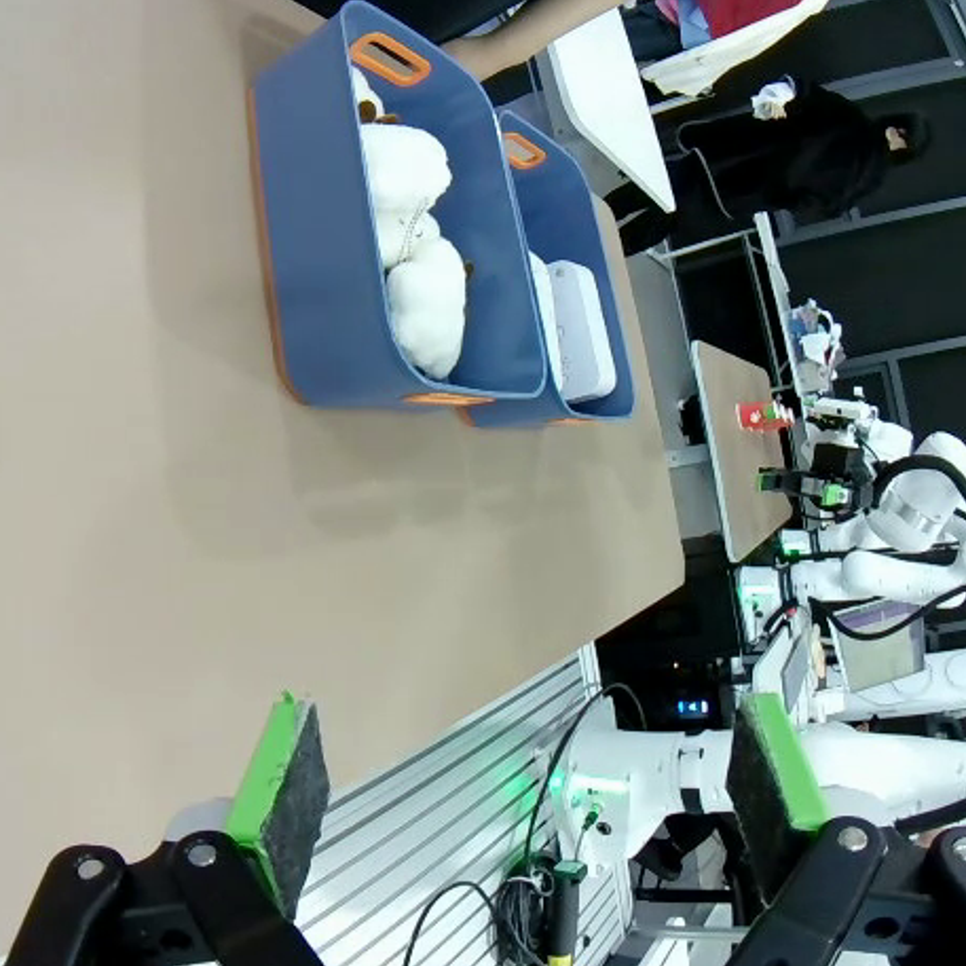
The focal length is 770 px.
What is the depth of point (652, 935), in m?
1.11
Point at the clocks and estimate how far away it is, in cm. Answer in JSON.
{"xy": [576, 332], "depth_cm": 71.3}
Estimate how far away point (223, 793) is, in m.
0.37
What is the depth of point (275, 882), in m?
0.10
